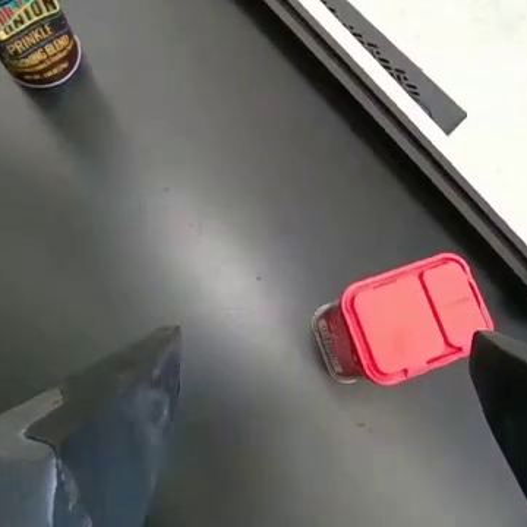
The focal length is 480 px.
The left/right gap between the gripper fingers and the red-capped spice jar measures 39 millimeters right.
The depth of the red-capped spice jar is 211 millimeters.
